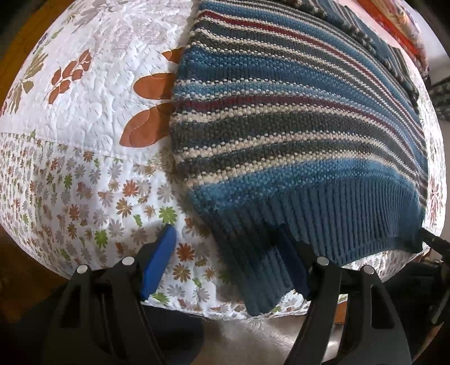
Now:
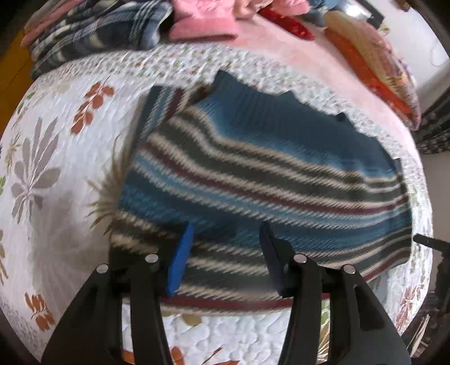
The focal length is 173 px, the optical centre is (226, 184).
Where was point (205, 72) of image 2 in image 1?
out of view
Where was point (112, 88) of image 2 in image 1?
out of view
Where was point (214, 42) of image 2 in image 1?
out of view
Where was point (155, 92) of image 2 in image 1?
out of view
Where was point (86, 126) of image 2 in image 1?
out of view
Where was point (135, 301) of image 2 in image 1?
on the gripper
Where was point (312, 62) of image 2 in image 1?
out of view
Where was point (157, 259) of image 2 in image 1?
on the gripper
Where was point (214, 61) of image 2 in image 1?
out of view
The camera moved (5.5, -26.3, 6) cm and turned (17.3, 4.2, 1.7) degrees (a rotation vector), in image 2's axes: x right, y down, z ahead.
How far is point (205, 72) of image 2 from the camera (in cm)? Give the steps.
Same point in image 1: out of view, so can't triangulate
Estimated depth ~ 22.6 cm
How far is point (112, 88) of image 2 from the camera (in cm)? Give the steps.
Same point in image 1: out of view, so can't triangulate
Estimated depth ~ 18.3 cm
